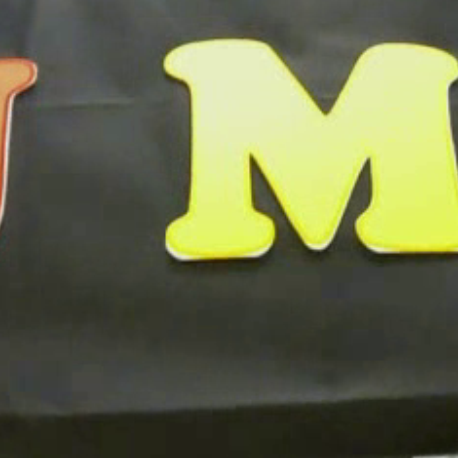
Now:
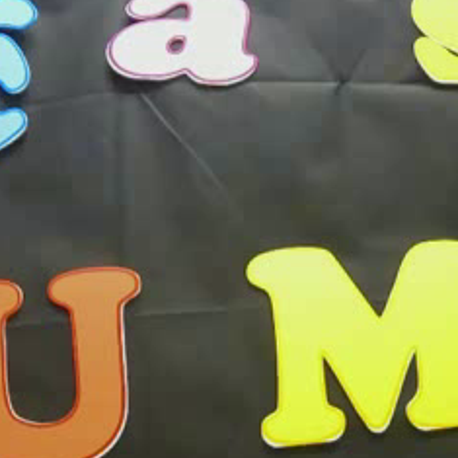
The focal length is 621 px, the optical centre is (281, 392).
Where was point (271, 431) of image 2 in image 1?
[178, 239]
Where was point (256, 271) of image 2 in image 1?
[176, 62]
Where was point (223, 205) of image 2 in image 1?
[146, 1]
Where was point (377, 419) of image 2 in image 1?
[316, 233]
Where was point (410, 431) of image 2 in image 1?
[359, 252]
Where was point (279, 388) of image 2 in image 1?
[192, 187]
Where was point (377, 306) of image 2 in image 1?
[323, 105]
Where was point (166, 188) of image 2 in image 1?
out of view
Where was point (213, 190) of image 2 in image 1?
out of view
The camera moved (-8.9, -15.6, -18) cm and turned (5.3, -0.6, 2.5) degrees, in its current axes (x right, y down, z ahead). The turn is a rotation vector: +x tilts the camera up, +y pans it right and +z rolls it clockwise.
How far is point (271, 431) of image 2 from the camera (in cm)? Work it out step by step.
Match in image 1: (178, 239)
Lens distortion: too large to triangulate
Depth ≈ 76.9 cm
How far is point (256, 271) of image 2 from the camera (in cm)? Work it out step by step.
Match in image 1: (176, 62)
Lens distortion: too large to triangulate
Depth ≈ 76.5 cm
